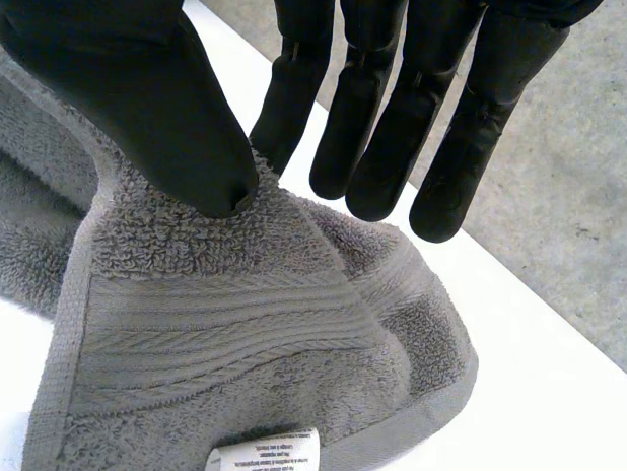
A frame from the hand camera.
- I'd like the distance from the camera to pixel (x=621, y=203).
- 20.0 in
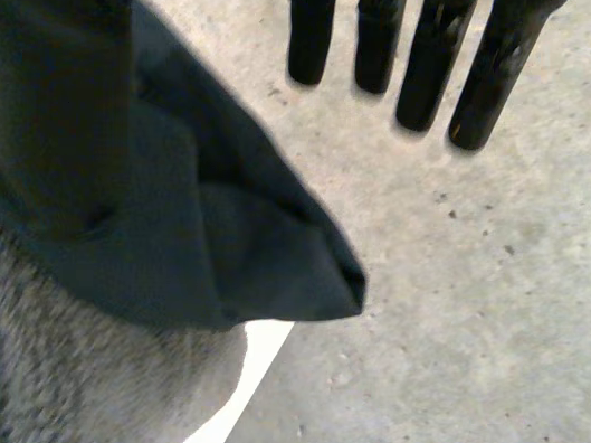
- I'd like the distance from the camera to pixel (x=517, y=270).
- 19.4 in
